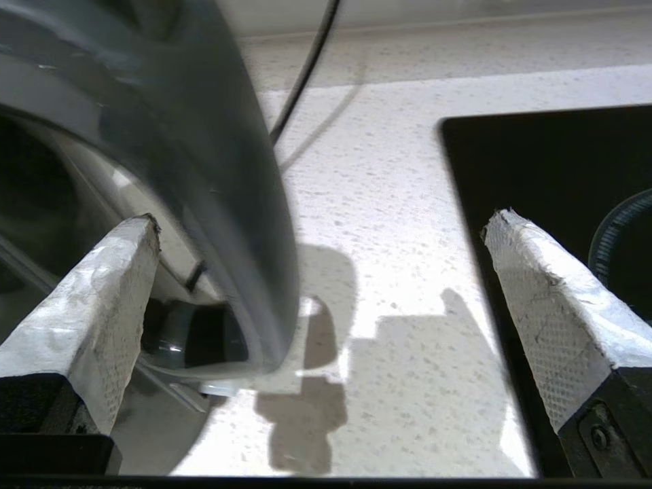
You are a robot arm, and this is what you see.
**Question:** Estimate how far from the lens the surface at <633, 405> is. Give it in cm.
**Answer:** 7.8 cm.

**Question:** distance camera the surface at <318, 415>
Give it in cm.
**Answer:** 24.2 cm.

**Question:** Could you figure out which of the surface at <439, 289> and the surface at <619, 24> is farther away?
**Answer:** The surface at <619, 24>.

**Question:** Measured from the camera, is the surface at <644, 242> farther than the surface at <379, 430>?
**Answer:** Yes.

